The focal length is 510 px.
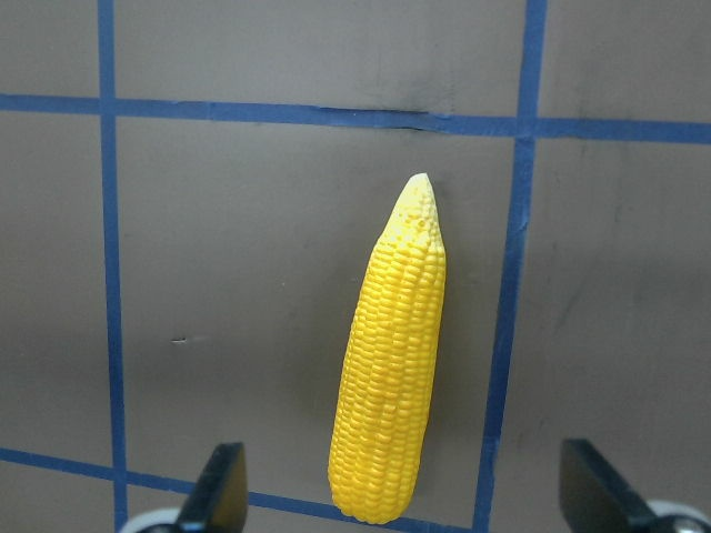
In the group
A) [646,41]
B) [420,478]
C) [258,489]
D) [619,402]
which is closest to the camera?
[646,41]

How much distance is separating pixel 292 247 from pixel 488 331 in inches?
4.76

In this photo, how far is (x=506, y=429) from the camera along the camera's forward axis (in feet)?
0.97

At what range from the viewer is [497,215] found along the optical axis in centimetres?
27.5

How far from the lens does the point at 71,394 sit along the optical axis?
342 millimetres

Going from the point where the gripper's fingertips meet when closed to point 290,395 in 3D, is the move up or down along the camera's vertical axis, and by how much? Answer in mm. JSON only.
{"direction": "down", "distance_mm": 21}

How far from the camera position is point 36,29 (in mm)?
300

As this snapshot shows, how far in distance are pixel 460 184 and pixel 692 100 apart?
118 mm

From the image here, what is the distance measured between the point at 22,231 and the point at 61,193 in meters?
0.04

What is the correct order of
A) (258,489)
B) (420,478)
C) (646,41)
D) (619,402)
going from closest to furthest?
(646,41) < (619,402) < (420,478) < (258,489)

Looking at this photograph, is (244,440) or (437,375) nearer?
(437,375)

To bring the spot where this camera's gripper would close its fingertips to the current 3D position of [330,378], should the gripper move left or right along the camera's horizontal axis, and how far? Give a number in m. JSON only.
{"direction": "left", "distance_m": 0.030}

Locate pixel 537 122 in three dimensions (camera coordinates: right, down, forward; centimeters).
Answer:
(9.1, -7.3, 26.4)

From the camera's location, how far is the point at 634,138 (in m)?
0.26

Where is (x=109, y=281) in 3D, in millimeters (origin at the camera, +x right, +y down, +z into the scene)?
(-157, 10, 322)

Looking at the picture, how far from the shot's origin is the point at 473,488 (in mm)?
305

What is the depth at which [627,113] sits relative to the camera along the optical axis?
0.839ft

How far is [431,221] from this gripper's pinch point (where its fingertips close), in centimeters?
12.5

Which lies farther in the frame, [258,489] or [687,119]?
[258,489]

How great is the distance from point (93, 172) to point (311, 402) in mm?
192

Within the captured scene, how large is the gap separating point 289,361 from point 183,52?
0.19m

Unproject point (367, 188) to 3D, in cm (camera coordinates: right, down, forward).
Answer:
(0.4, -4.3, 28.4)

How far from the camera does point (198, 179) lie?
30.0 cm

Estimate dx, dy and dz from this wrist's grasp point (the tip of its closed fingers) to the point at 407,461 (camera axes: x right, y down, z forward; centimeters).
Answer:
(1.2, 4.3, 10.4)

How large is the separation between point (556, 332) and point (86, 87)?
0.998 feet

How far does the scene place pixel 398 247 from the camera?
0.25m

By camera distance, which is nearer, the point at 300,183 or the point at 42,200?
the point at 300,183
